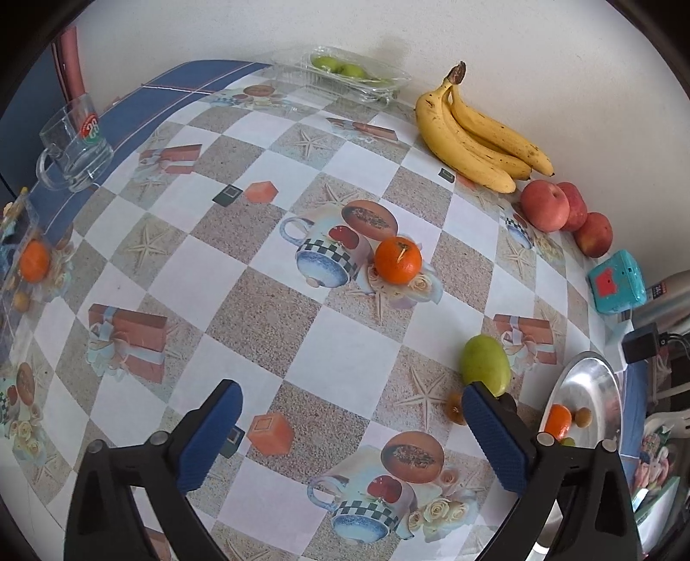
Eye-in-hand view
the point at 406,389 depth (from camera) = 186 mm
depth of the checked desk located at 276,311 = 186 mm
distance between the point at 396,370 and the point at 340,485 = 93 mm
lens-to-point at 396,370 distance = 189 mm
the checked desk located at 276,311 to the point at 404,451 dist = 138 mm
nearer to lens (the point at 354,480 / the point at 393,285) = The point at 354,480
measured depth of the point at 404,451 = 169 mm
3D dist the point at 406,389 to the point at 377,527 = 111 mm
